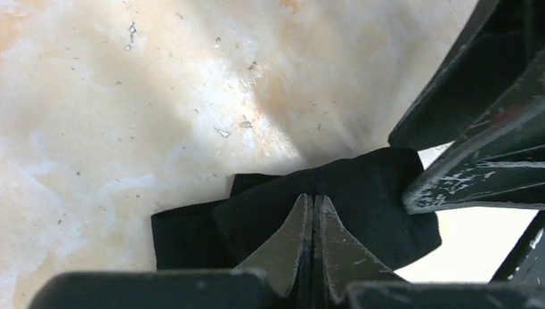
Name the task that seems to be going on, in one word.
Folding
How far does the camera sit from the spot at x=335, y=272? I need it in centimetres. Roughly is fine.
about 8 cm
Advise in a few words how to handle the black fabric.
Pinch an edge and lift gently.
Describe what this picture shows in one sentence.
A gripper with dark, worn fingers is close to a folded or bunched piece of black fabric on a shiny, marbled beige and white surface.
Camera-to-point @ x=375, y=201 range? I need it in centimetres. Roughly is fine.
about 16 cm
